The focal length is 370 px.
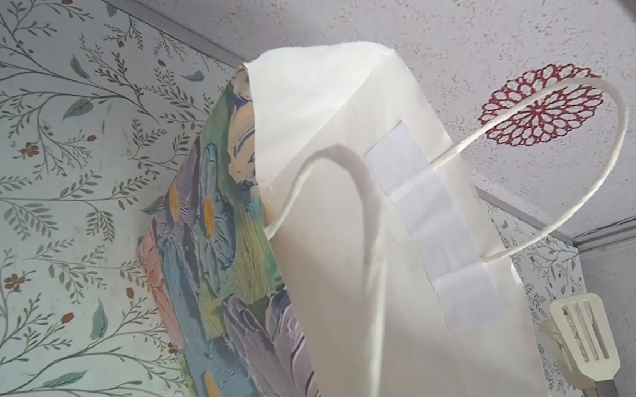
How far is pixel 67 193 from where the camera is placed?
355mm

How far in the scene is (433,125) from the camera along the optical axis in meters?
0.224

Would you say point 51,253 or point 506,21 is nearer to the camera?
point 51,253

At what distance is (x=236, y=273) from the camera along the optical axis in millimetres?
171

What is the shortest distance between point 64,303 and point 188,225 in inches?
7.30

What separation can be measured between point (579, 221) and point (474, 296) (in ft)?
2.636

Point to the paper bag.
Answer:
(433, 386)

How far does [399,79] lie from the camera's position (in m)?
0.225

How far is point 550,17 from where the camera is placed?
457 mm

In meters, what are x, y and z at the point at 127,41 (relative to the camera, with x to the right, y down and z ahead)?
(-0.216, -0.165, 0.445)

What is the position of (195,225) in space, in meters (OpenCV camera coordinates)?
(-0.068, 0.015, 0.210)

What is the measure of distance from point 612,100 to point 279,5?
50.0cm

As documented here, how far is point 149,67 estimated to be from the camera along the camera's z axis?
0.447 meters

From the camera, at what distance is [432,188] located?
8.85 inches

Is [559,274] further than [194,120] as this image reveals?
Yes

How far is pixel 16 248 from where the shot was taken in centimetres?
31.9

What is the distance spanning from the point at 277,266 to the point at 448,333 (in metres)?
0.148

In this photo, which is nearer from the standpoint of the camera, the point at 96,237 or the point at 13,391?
the point at 13,391
